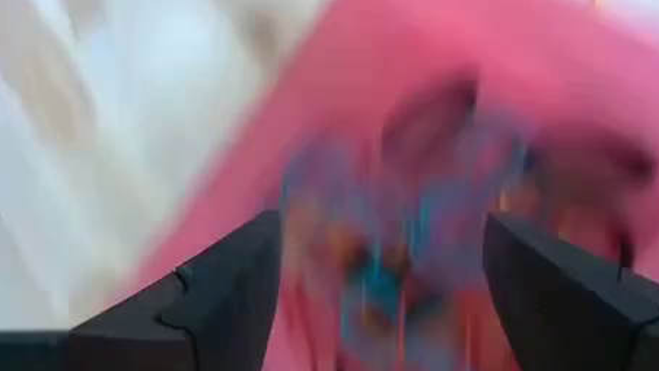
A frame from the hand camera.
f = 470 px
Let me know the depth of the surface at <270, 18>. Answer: Roughly 28.0 centimeters
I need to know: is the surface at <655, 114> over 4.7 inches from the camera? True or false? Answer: True
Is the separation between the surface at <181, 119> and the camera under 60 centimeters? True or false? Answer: True
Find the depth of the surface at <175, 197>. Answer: Roughly 27.7 centimeters
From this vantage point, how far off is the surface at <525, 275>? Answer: Roughly 8.5 centimeters
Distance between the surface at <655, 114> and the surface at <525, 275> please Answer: Roughly 19.2 centimeters
